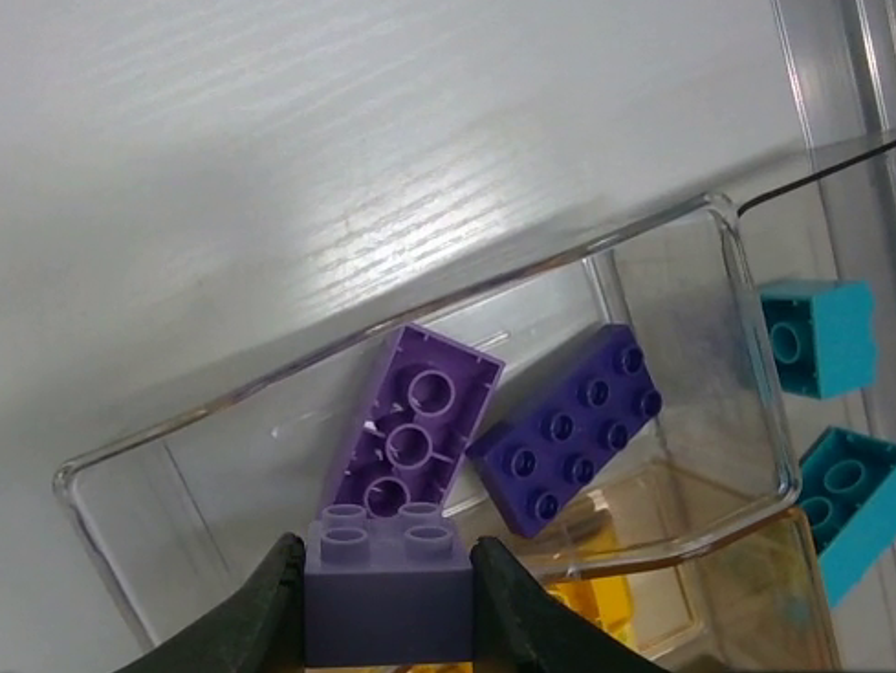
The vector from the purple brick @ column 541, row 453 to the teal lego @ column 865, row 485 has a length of 11 centimetres.
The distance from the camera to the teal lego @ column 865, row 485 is 23 centimetres.
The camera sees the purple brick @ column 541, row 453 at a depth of 20 centimetres.
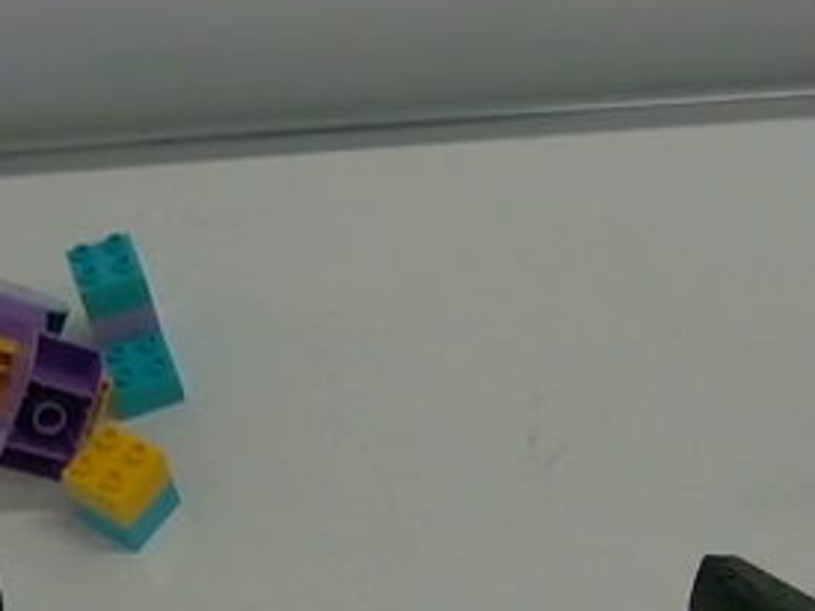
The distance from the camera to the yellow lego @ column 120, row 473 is 48 centimetres.
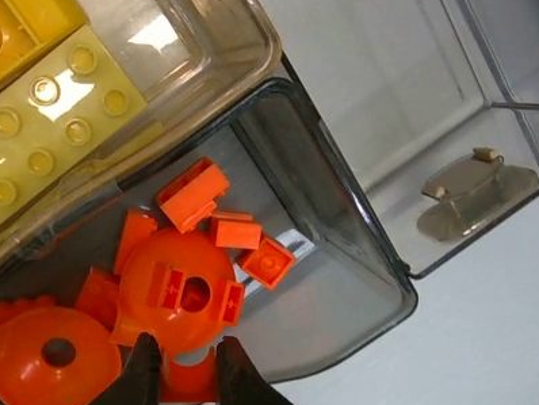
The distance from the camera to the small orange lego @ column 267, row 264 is 20 centimetres.
